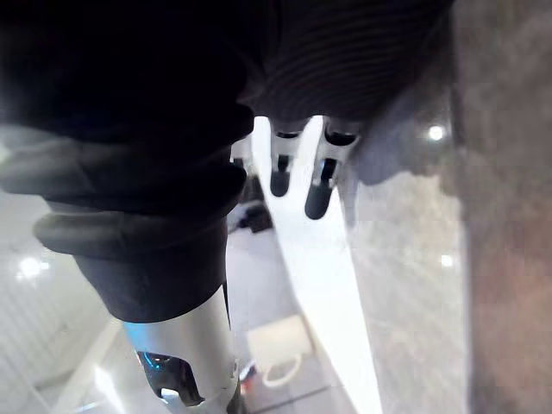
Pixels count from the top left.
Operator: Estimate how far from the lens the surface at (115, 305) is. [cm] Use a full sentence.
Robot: Measured from the camera, the surface at (115, 305) is 6.3 cm away.
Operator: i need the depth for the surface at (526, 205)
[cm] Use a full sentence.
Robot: The camera is separated from the surface at (526, 205) by 7.9 cm.
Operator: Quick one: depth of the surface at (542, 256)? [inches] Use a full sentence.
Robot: The camera is separated from the surface at (542, 256) by 3.1 in.
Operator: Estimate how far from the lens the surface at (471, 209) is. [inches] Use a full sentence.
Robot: The estimated depth of the surface at (471, 209) from the camera is 3.8 in.
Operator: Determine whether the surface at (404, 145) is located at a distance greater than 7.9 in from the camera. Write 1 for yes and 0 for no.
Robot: 0
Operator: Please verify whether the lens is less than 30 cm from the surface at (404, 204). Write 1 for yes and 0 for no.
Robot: 1
